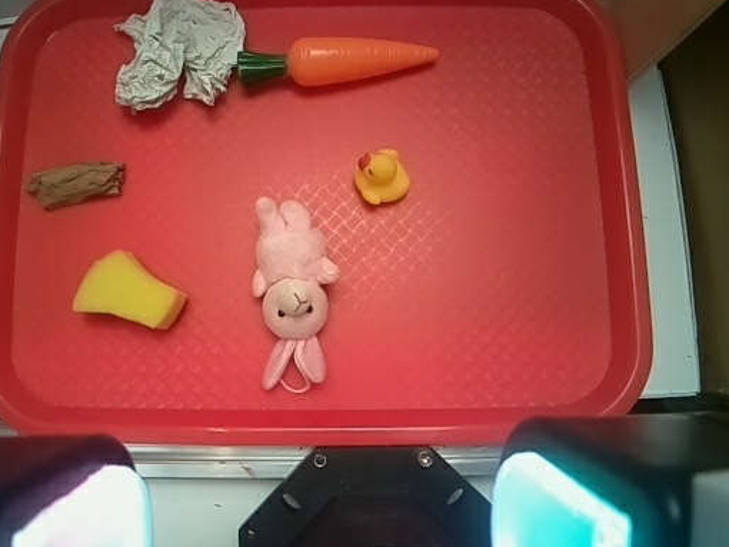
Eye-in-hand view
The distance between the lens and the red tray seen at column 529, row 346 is 11.6 inches.
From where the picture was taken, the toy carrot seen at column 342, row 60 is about 11.6 inches away.
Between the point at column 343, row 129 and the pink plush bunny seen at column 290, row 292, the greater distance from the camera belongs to the point at column 343, row 129.
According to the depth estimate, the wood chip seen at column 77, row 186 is 10.7 inches from the camera.
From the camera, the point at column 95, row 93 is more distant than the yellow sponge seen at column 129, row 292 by 1.8 inches.
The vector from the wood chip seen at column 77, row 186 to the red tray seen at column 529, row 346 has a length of 11.6 inches.
